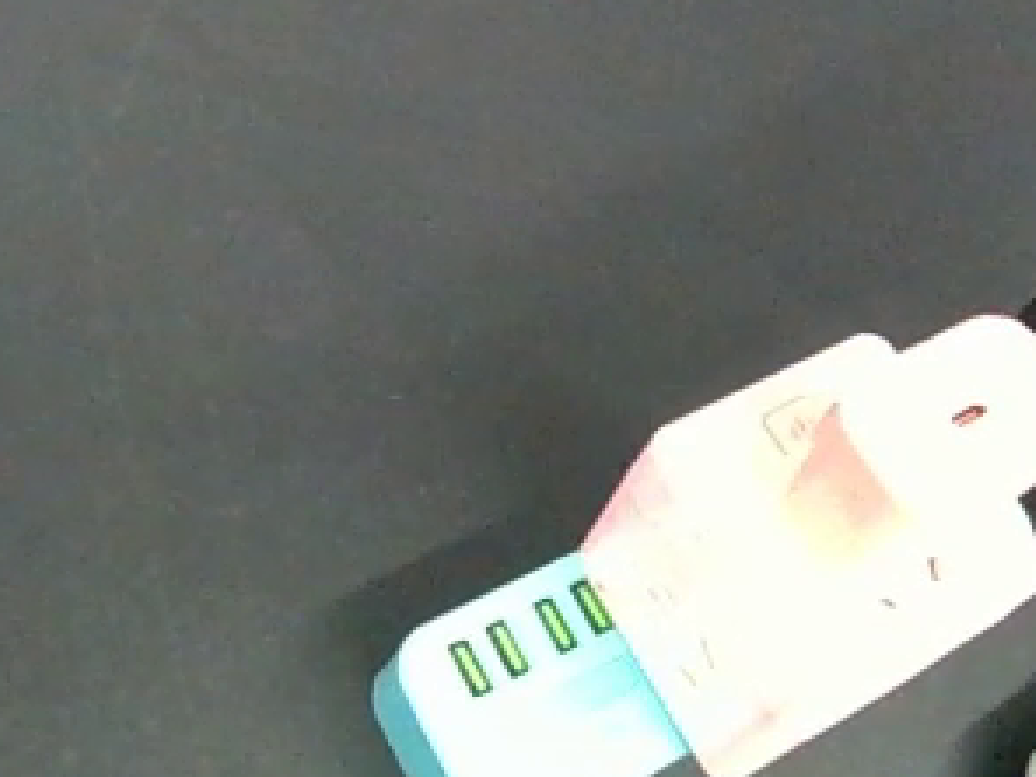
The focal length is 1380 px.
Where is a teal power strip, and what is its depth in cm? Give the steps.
Location: (523, 715)
Edges: (406, 775), (628, 649)
Span in pixels = sqrt((628 - 406)**2 + (775 - 649)**2) = 255 px
True span ~ 5.5 cm
Distance = focal length * true span / span in pixels = 1380 * 5.5 / 255 = 29.8 cm
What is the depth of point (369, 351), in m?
0.356
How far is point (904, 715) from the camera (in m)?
0.335
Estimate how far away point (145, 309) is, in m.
0.350
